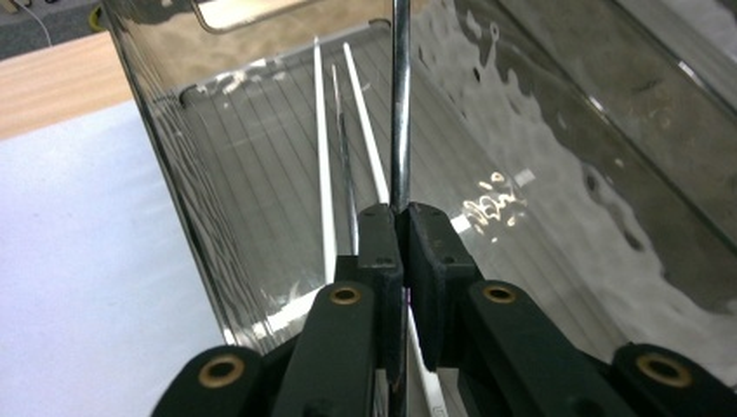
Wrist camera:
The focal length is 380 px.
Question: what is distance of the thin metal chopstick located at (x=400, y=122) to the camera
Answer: 0.088 m.

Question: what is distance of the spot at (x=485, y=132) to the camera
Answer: 0.212 m.

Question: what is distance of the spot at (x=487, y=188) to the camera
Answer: 0.208 m.

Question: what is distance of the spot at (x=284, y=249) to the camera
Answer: 0.191 m.

